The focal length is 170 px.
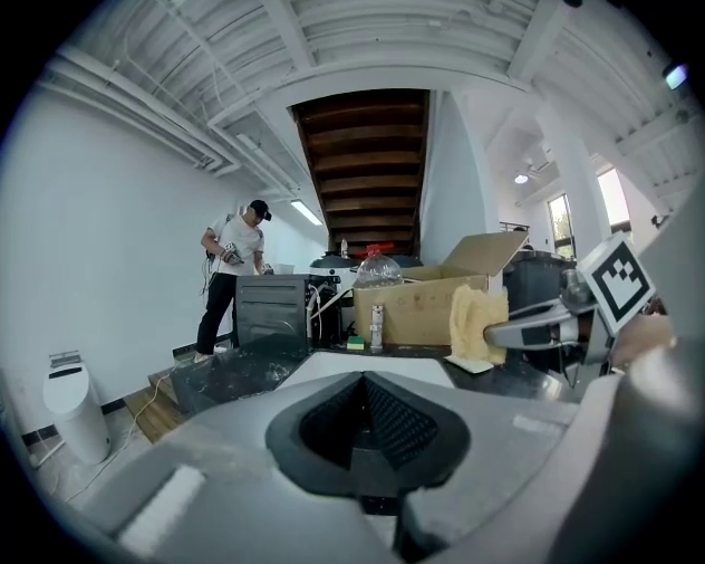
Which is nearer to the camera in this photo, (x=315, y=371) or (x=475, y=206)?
(x=315, y=371)

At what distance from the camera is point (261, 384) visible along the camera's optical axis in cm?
34.0

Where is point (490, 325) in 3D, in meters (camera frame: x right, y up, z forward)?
(0.166, -0.052, 0.165)

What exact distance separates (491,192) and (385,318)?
943 millimetres

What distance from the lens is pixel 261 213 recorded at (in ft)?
4.116

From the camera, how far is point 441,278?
106.3 centimetres

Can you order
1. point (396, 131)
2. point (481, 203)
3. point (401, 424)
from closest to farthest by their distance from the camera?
point (401, 424) < point (481, 203) < point (396, 131)

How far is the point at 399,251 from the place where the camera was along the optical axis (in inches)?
102.16

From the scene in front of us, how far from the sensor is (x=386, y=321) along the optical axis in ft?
2.136

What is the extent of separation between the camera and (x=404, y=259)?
1592mm

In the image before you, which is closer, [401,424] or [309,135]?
[401,424]

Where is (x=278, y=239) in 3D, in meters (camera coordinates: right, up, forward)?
(-1.499, 0.860, 3.204)

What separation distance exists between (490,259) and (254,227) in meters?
1.609

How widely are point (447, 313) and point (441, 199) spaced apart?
139.2cm

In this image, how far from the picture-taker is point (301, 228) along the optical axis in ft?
13.376

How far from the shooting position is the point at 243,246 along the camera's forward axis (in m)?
1.208

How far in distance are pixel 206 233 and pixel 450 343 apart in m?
1.662

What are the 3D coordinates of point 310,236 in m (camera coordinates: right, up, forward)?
(-1.107, 1.213, 4.311)

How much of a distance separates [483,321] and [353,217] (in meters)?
2.333

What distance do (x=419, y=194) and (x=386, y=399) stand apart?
2.173 meters

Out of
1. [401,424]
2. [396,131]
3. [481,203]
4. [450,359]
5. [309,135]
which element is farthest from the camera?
[309,135]

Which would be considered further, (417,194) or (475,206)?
(417,194)

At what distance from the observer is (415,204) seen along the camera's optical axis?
6.240 ft
